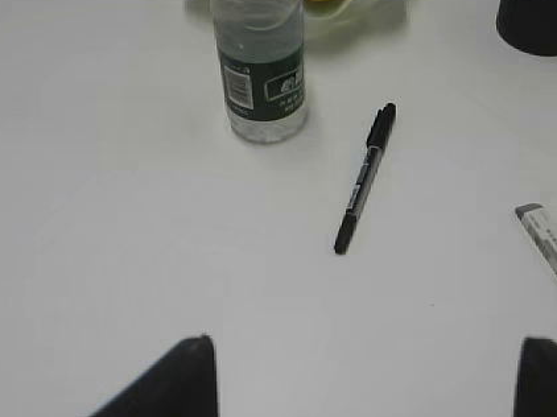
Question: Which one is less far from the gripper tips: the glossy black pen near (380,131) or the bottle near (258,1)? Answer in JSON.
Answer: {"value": "bottle"}

